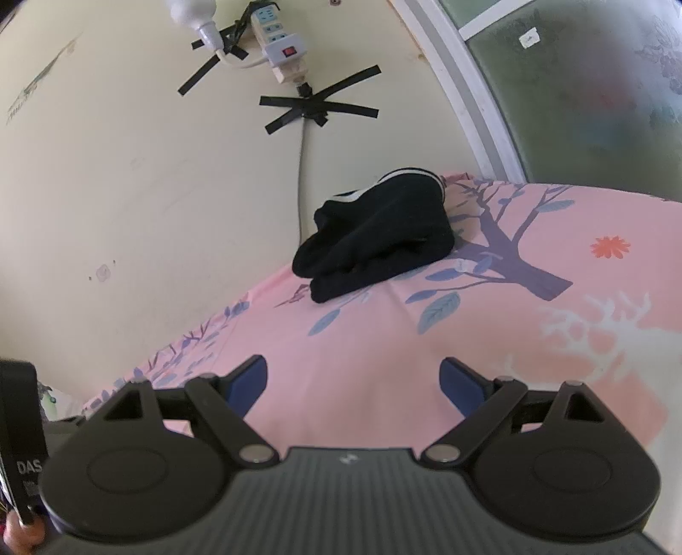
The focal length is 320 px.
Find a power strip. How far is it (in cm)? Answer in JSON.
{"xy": [281, 43], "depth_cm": 39.9}
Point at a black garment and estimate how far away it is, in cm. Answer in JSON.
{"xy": [380, 239], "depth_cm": 34.5}
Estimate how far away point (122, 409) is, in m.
0.065
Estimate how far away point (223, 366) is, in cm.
35.6
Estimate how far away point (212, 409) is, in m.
0.070
